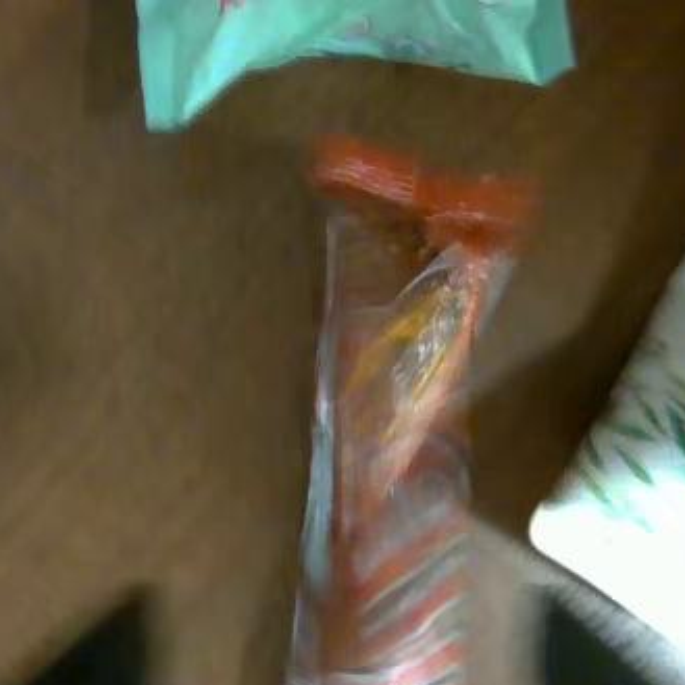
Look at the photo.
To aim the arm at the packet seen at <421, 227>, jog it 0.024 m right and 0.026 m up.
Judging by eye, the packet seen at <421, 227> is 0.203 m from the camera.
